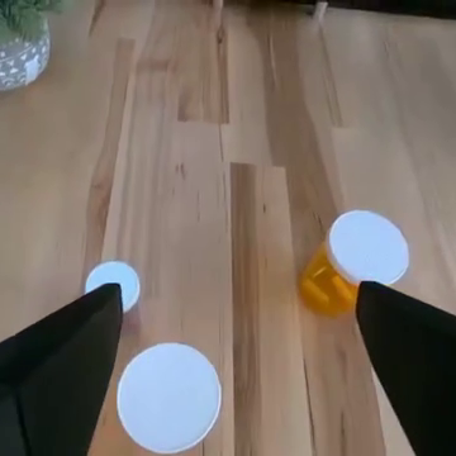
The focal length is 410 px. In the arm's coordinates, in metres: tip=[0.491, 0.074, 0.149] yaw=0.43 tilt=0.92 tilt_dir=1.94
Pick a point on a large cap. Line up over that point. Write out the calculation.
Large cap: at (170, 395)
Where the gripper would land: (215, 372)
Error right in the image: about -0.020 m
Error up in the image: about -0.010 m
Image right, in the arm's axes = (cos(yaw), sin(yaw)) = (cos(0.43), sin(0.43)) = (0.909, 0.417)
Image up, in the arm's axes = (-sin(yaw), cos(yaw)) = (-0.417, 0.909)
Move = error right * image right + error up * image up = -0.020 * (0.909, 0.417) + (-0.010) * (-0.417, 0.909) = (-0.014, -0.017) m
Goal = tip + move = (0.491, 0.074) + (-0.014, -0.017) = (0.477, 0.057) m
Distance to move = sqrt((-0.014)^2 + (-0.017)^2) = 0.022 m
Lined up before the move (within 0.02 m)? 0.022 >= 0.02, so no
